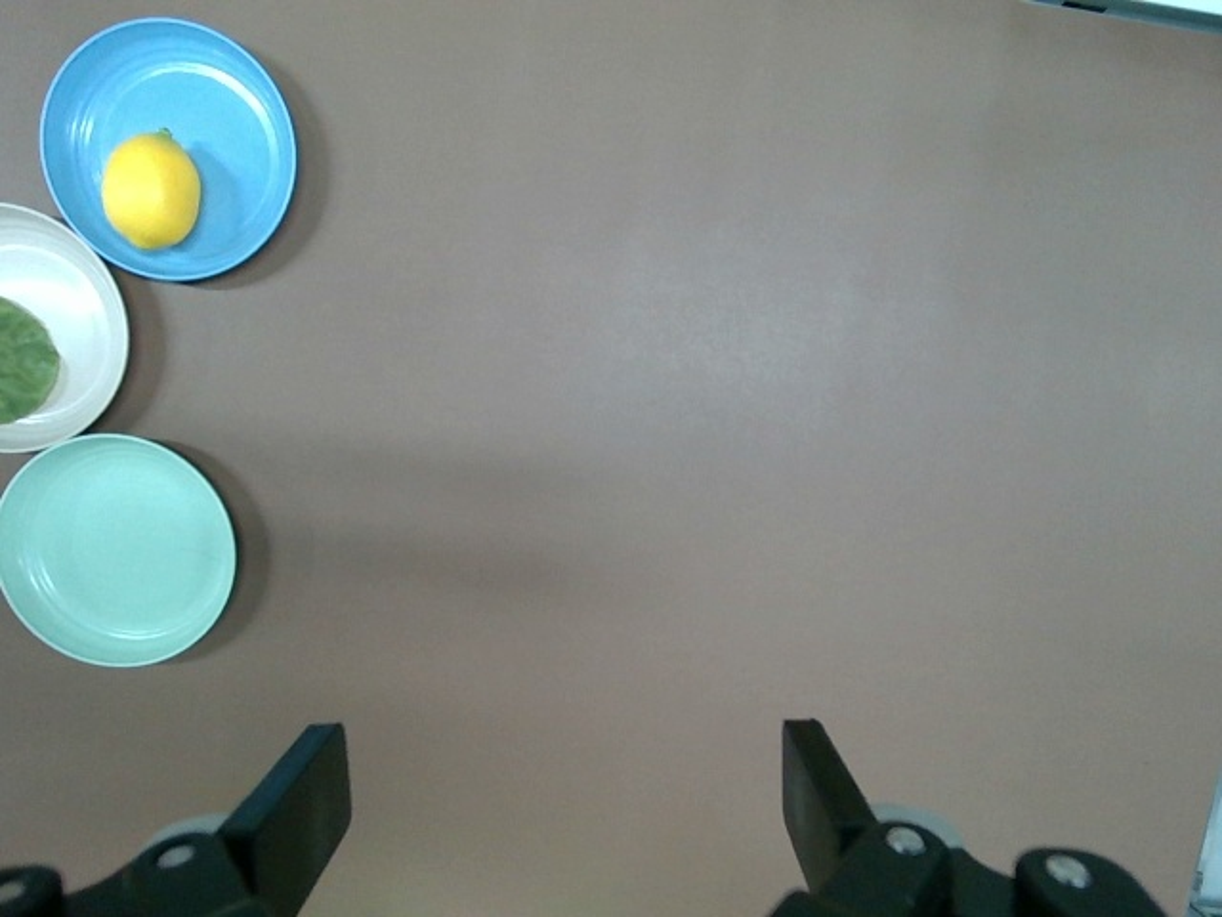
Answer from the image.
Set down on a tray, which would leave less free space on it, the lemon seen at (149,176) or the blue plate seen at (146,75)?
The blue plate
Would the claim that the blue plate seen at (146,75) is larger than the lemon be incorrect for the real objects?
No
